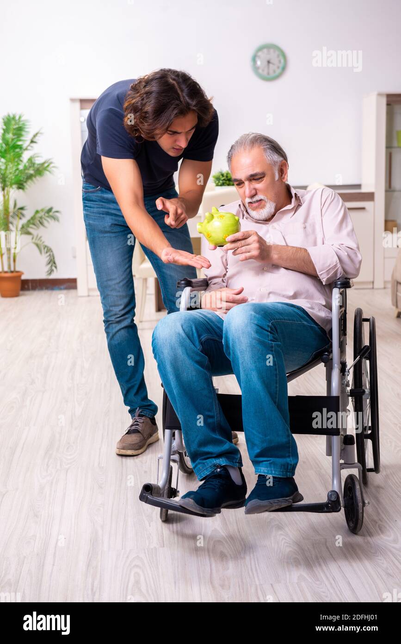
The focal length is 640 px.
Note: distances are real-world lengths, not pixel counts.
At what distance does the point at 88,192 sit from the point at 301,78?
412 centimetres

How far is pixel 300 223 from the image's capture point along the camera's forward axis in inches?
70.6

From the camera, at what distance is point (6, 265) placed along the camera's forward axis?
5902 millimetres

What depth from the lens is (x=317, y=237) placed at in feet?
5.85

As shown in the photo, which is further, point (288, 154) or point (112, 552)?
point (288, 154)

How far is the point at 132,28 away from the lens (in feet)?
18.1

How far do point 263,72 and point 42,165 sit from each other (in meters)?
2.11

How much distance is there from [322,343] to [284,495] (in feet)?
1.41

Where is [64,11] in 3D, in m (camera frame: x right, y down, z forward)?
(-1.17, -2.66, 5.47)

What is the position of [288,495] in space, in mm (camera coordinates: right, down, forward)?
(196, 384, 1416)

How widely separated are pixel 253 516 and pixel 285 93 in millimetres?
4759

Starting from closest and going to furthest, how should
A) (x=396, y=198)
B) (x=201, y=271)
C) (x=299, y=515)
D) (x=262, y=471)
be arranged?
(x=262, y=471) → (x=299, y=515) → (x=201, y=271) → (x=396, y=198)

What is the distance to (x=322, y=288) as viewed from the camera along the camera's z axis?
176 cm

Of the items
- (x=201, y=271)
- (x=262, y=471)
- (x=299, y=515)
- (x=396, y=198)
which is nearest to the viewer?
(x=262, y=471)

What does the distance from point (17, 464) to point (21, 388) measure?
868 mm

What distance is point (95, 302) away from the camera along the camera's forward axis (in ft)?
17.1

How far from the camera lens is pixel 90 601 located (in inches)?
52.4

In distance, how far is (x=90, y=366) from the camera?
325 cm

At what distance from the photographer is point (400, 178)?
18.1 ft

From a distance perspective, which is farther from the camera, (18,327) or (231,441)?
(18,327)

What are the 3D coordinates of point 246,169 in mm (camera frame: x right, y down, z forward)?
(128, -427, 1784)

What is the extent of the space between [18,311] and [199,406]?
365 centimetres

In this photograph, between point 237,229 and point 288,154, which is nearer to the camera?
point 237,229
